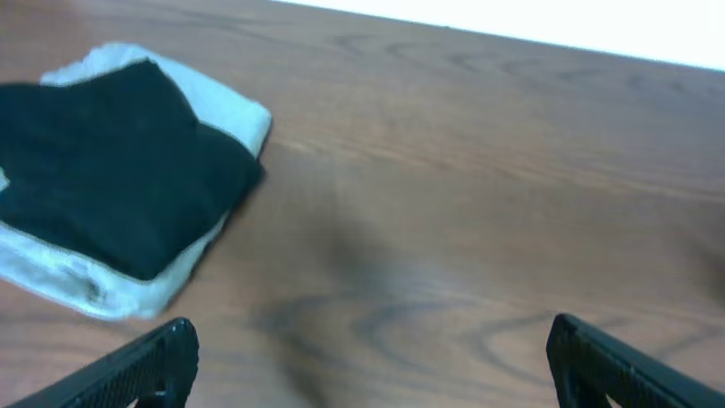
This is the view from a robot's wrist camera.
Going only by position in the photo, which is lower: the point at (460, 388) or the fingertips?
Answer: The point at (460, 388) is lower in the photo.
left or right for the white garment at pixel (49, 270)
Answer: Left, no doubt.
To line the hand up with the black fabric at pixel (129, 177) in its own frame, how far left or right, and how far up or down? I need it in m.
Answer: The alignment correction needed for the black fabric at pixel (129, 177) in the gripper's own frame is 0.203 meters to the left and 0.045 meters down.
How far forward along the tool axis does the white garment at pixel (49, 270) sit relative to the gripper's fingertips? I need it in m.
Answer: Looks like 0.193 meters.
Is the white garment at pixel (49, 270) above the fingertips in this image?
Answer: Yes.
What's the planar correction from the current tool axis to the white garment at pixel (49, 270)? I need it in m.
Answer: You'd move 0.281 meters to the left and 0.123 meters down.
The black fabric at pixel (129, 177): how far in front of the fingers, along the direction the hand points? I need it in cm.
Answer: 22.1 centimeters from the fingertips.
